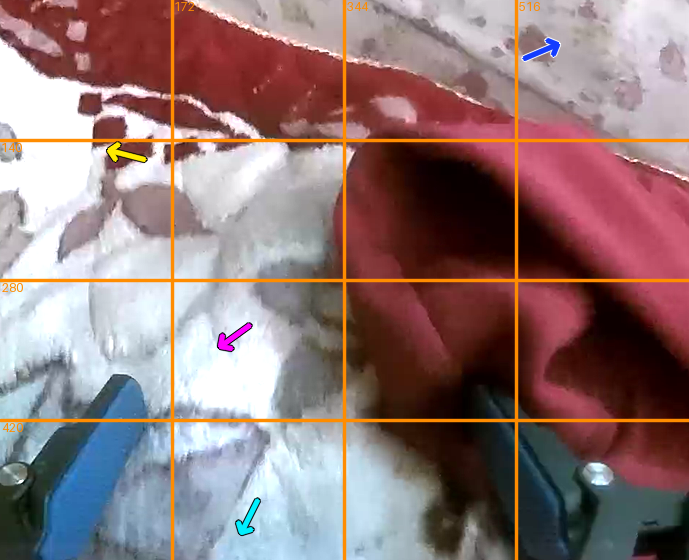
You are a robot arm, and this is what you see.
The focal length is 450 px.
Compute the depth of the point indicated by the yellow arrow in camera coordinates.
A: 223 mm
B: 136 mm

A: 223 mm

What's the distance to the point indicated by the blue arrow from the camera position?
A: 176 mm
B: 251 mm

B: 251 mm

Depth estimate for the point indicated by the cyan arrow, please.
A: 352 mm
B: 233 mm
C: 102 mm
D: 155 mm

C: 102 mm

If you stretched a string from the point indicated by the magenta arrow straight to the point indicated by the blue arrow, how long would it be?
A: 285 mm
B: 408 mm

A: 285 mm

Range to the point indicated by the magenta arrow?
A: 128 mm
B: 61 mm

A: 128 mm

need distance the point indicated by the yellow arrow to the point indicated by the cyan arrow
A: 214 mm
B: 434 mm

A: 214 mm

